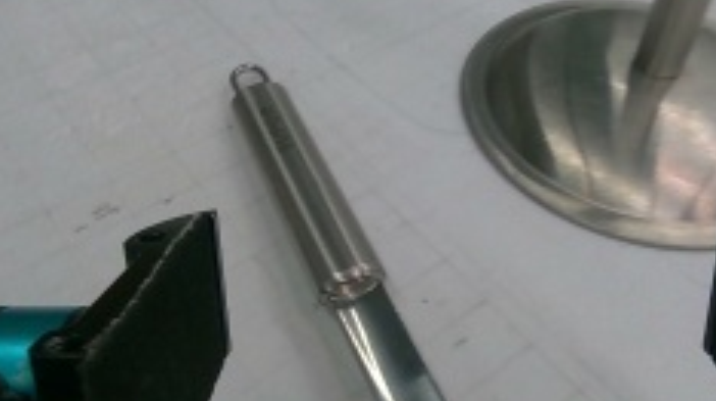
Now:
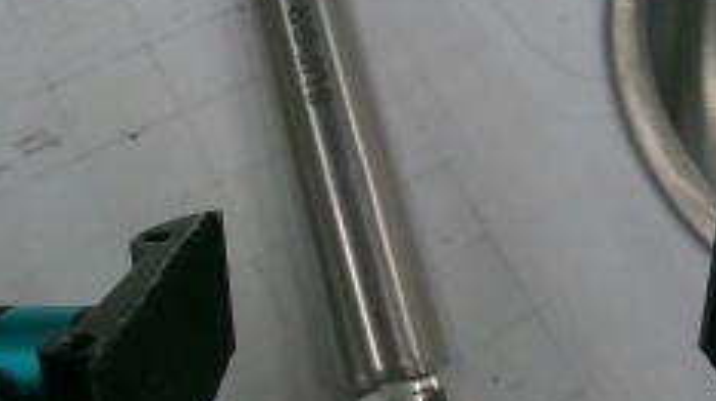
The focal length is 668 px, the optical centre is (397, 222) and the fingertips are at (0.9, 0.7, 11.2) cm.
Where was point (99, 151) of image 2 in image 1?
[145, 211]
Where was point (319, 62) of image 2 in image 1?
[281, 132]
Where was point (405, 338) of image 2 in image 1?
[351, 256]
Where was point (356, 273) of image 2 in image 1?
[315, 229]
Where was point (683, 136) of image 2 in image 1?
[541, 168]
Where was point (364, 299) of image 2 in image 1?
[323, 241]
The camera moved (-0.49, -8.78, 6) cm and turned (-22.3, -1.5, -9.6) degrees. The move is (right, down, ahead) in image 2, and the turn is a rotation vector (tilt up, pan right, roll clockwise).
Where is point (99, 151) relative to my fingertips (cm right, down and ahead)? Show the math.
In image 1: (145, 211)
Lens distortion: small
Corrected for the turn = (145, 211) rotated by (22.3, 1.5, 9.6) degrees = (170, -109)
Parallax in y = -109 - 151 = -260 px
Pixels from centre = -109 - 222 = -331 px
Depth = (focal length * move down - pixels from centre * move ahead) / parallax = (668 * (-8.78) - (-331) * 6) / (-260) = (-5865.04 - (-1986)) / (-260) = -3879.04 / (-260) = 14.9 cm
Right of the camera = (x - centre x) * depth / focal length = (99 - 397) * 14.9 / 668 = -6.6 cm
Down from the camera = (y - centre y) * depth / focal length = (151 - 222) * 14.9 / 668 = -1.6 cm
From the fingertips = (right, down, depth) - fingertips = (-6.6, -1.6, 14.9) - (0.9, 0.7, 11.2) = (-7.5, -2.3, 3.7) cm
Would closing now pinch that exact spot? no
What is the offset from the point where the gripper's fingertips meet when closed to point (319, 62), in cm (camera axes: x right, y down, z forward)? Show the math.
In image 1: (281, 132)
Lens distortion: small
Corrected for the turn = (281, 132) rotated by (22.3, 1.5, 9.6) degrees = (326, -182)
Parallax in y = -182 - 62 = -244 px
Pixels from centre = -182 - 222 = -404 px
Depth = (focal length * move down - pixels from centre * move ahead) / parallax = (668 * (-8.78) - (-404) * 6) / (-244) = (-5865.04 - (-2424)) / (-244) = -3441.04 / (-244) = 14.1 cm
Right of the camera = (x - centre x) * depth / focal length = (319 - 397) * 14.1 / 668 = -1.6 cm
Down from the camera = (y - centre y) * depth / focal length = (62 - 222) * 14.1 / 668 = -3.4 cm
From the fingertips = (right, down, depth) - fingertips = (-1.6, -3.4, 14.1) - (0.9, 0.7, 11.2) = (-2.5, -4.1, 2.9) cm
Would closing now pinch that exact spot? no
